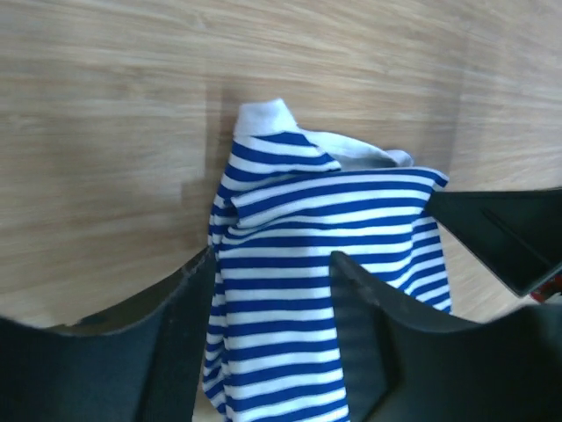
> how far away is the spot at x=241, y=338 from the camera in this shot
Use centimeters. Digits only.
14.7
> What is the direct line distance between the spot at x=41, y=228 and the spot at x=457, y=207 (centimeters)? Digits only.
21.9
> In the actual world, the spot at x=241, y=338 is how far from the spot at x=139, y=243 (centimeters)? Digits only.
5.8
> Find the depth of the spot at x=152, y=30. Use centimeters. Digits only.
12.4
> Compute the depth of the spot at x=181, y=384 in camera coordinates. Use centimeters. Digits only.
9.5
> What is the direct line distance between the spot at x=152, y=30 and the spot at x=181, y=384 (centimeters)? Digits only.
11.9
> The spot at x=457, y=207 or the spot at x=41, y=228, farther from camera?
spot at x=457, y=207
